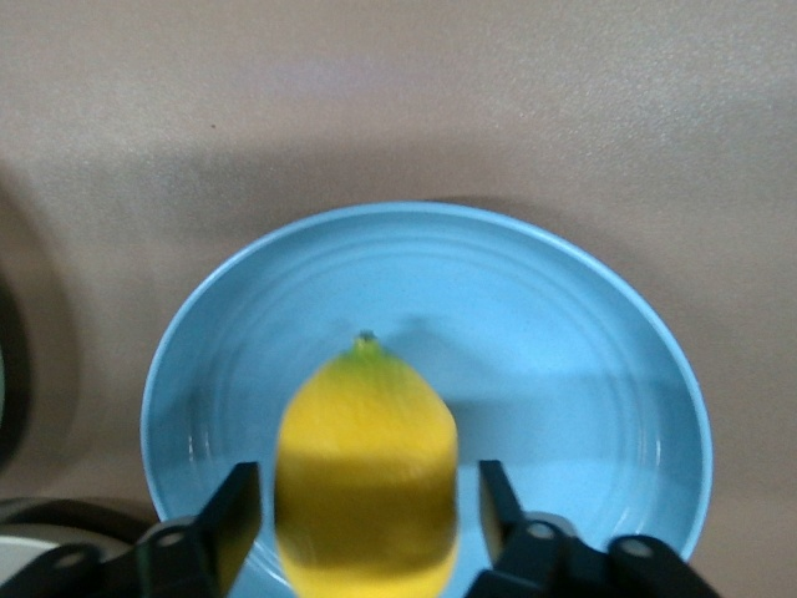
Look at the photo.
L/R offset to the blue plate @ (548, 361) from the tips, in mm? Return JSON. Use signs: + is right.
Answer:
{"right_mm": 62}
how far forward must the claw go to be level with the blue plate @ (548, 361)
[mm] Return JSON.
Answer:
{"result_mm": 9}
